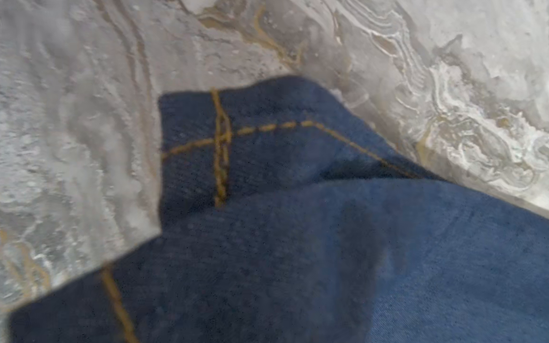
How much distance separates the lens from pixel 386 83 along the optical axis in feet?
0.566

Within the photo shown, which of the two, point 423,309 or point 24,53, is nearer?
point 24,53

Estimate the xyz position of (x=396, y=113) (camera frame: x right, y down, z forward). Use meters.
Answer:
(0.066, -0.028, 0.174)

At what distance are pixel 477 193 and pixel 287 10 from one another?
0.140 meters

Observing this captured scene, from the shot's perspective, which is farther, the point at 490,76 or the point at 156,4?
the point at 490,76

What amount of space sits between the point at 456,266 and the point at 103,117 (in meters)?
0.205

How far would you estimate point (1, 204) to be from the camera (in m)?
0.151

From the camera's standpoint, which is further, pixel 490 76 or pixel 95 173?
pixel 490 76

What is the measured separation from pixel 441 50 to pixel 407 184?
69 mm

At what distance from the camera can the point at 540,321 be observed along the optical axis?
19.1cm

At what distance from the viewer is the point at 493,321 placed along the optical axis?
18.6cm

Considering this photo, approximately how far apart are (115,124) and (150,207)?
40mm

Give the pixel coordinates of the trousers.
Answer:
(375, 312)

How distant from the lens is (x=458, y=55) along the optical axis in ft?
0.582

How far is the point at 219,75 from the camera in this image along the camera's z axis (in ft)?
0.528

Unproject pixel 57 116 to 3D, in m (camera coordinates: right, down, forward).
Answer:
(-0.100, -0.023, 0.152)

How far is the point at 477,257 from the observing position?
18.3cm

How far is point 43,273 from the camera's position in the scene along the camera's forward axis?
15.4 centimetres
